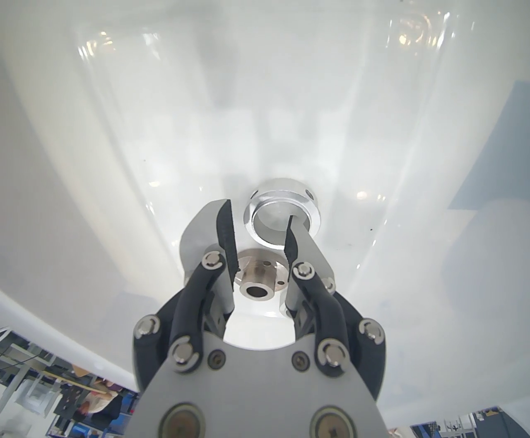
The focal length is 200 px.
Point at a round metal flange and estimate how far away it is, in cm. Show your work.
Location: (276, 200)
Edges: (245, 226), (316, 198)
Size in the image = √((316 - 245)² + (226 - 198)²) = 76 px
Real size ≈ 5.0 cm
Depth = focal length · real size / size in the image = 200 · 5.0 / 76 = 13.2 cm
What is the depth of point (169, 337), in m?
0.070
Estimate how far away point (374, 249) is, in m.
0.151
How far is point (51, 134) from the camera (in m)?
0.125
